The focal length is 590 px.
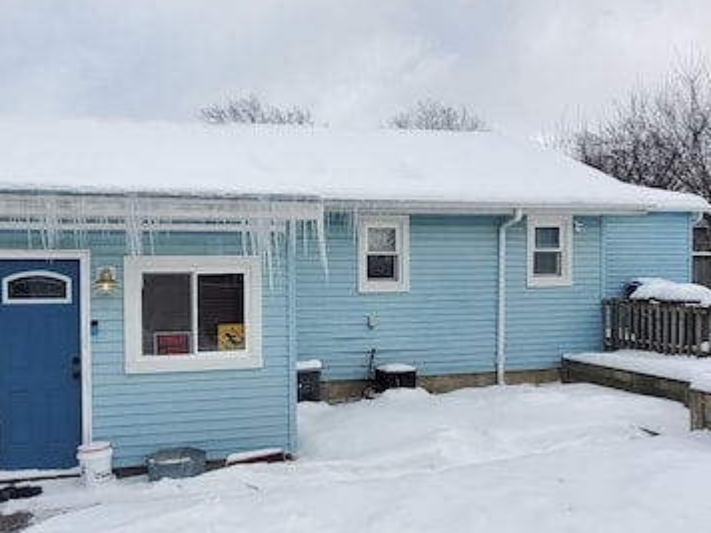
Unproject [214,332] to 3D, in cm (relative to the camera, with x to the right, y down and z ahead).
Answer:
(-143, 66, 579)

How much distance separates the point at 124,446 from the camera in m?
5.37

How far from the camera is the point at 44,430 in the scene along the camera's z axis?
202 inches

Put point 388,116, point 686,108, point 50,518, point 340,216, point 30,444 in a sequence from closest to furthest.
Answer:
1. point 50,518
2. point 30,444
3. point 340,216
4. point 686,108
5. point 388,116

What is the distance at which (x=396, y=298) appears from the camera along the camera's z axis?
8.94 metres

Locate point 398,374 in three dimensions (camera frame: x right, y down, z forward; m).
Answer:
(0.55, 1.51, 8.47)

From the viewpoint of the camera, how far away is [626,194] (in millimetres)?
10097

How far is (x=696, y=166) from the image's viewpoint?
77.6 feet

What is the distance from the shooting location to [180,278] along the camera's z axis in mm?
5628

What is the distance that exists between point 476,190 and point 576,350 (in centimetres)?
317

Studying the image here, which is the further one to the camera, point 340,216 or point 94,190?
point 340,216

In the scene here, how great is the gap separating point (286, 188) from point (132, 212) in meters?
1.87

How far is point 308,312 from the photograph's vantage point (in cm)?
840

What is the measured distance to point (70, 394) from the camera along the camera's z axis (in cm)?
523

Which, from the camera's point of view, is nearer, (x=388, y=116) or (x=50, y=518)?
(x=50, y=518)

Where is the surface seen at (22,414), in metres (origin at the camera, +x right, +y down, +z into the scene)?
(-3.11, 1.39, 5.05)

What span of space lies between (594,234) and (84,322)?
26.4 feet

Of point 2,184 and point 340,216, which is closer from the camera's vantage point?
point 2,184

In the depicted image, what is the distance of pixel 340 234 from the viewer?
339 inches

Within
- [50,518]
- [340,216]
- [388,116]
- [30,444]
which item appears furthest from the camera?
[388,116]

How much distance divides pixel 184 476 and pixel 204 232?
2333 mm

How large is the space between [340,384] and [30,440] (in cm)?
446

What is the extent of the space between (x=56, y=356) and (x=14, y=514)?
142 cm
